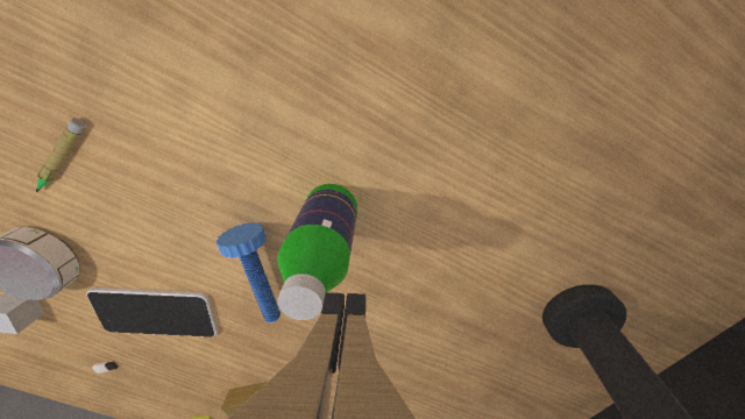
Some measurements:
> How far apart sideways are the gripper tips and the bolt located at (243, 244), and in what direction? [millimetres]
121 mm to the left, approximately.
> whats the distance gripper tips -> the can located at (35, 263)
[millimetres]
My estimate: 420 mm.
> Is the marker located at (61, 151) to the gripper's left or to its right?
Left, I think.
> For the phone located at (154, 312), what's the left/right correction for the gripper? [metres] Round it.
That's 0.28 m to the left.
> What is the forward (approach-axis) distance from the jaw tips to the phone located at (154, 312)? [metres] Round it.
0.19 m or so.
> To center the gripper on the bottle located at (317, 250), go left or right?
It's left for the bottle located at (317, 250).
